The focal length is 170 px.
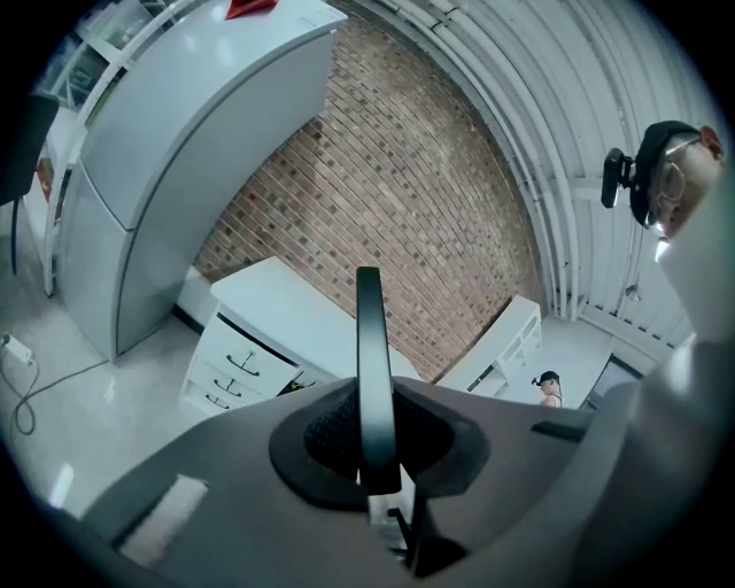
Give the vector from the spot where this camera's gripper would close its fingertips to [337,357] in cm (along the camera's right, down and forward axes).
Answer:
(-12.5, 17.4, 47.1)

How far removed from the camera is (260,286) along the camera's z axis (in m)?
0.54

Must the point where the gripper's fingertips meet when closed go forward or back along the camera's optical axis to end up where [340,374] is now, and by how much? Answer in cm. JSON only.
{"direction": "forward", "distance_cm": 40.0}

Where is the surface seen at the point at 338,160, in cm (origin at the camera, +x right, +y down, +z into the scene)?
(-17.7, -73.0, 80.9)

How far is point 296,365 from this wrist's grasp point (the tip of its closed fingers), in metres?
0.52

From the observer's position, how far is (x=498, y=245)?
4.261 feet

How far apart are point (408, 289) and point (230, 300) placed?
3.368 feet

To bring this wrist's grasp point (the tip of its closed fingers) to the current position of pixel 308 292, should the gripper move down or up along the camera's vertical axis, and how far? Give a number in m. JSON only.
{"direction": "up", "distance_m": 0.057}

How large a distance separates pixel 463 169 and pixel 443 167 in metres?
0.18

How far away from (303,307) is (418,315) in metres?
0.88

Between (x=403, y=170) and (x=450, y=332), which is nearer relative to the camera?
(x=403, y=170)

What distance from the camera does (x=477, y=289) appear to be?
1383mm

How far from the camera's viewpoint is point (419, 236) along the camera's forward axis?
3.545ft

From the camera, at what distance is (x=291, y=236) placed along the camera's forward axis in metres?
0.88

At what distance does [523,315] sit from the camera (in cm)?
133.0

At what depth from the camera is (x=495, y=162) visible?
103.6cm

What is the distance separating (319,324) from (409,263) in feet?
2.35

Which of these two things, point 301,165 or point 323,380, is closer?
point 301,165

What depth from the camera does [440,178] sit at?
983 mm

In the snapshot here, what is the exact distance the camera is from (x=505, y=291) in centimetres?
151.4

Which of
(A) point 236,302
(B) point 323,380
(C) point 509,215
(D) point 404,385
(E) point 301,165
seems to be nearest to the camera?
(D) point 404,385

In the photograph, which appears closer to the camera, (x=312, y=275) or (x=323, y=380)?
(x=312, y=275)

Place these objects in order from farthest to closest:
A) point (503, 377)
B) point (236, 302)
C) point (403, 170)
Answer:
point (503, 377) > point (403, 170) > point (236, 302)

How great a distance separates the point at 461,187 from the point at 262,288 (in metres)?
1.34

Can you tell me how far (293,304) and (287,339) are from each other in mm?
217

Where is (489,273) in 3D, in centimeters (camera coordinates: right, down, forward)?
(106.3, -17.1, 136.9)

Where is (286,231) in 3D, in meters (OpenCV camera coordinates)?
(-0.459, -0.338, 0.869)
